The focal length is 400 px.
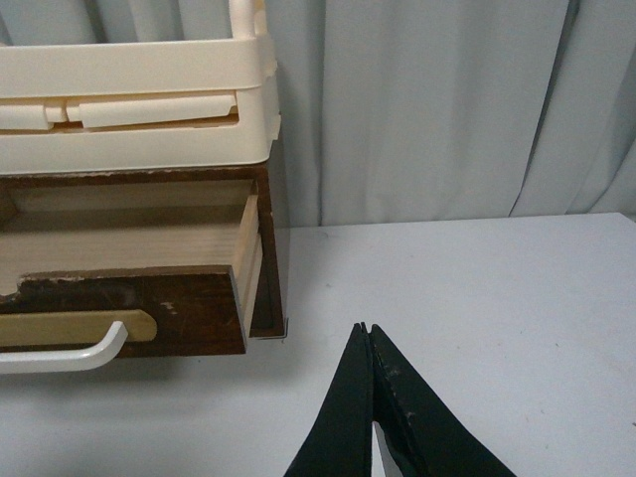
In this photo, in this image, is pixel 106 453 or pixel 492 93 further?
pixel 492 93

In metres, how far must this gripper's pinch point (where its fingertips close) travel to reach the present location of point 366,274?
0.489

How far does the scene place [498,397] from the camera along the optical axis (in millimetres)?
409

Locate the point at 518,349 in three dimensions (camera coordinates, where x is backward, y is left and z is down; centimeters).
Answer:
(-46.3, -23.6, 12.5)

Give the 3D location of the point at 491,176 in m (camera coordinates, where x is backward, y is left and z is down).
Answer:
(-0.657, -0.289, -0.112)

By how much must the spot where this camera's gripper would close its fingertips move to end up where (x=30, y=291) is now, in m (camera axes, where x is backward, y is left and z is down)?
(-0.138, 0.183, 0.007)

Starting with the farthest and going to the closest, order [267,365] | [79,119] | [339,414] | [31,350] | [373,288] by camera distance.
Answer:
[373,288] > [267,365] > [79,119] > [31,350] > [339,414]

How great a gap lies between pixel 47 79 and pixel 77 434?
0.323 m

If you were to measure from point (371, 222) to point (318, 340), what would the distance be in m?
0.290

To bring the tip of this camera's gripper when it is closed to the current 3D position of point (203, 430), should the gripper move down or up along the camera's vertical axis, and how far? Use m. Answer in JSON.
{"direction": "down", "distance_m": 0.157}

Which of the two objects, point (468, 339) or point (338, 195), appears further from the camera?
point (338, 195)

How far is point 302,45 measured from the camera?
53.6 cm

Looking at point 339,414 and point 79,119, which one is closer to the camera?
point 339,414

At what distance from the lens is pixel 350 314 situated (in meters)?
0.507

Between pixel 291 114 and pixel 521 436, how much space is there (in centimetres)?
49.2

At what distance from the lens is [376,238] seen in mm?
678

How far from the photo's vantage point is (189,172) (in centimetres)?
35.7

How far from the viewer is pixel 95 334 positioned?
255mm

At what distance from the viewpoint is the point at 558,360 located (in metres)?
0.448

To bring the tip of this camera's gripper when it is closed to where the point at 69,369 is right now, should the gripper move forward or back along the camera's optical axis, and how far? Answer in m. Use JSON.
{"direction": "forward", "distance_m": 0.130}

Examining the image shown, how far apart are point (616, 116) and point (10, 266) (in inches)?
32.85

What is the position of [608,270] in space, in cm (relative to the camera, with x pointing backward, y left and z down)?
(-58.8, -43.6, 4.1)

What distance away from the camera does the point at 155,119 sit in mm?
335

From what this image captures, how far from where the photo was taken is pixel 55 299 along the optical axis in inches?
9.54

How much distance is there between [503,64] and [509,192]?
8.50 inches

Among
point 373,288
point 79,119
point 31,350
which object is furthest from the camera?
point 373,288

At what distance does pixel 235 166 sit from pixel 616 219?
0.725 metres
